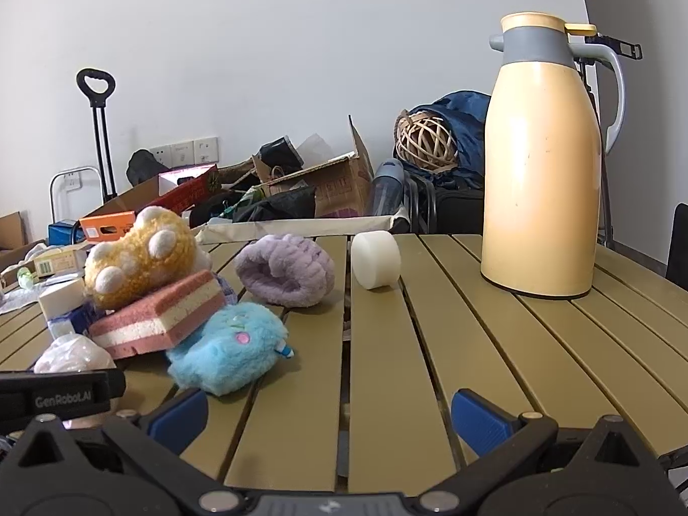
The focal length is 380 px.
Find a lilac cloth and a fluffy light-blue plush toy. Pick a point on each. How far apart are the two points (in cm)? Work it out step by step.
Lilac cloth: pixel (286, 270), depth ≈ 34.9 cm
Fluffy light-blue plush toy: pixel (242, 340), depth ≈ 23.5 cm
Offset in the image plane ≈ 5.7 cm
Depth offset = 34.9 - 23.5 = 11.4 cm
Distance = sqrt(offset in the image plane^2 + depth offset^2) = sqrt(5.7^2 + 11.4^2) = 12.7 cm
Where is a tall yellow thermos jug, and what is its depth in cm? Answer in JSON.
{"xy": [541, 129], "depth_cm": 29.9}
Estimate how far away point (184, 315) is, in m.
0.24
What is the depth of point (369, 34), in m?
0.98
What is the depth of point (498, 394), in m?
0.22
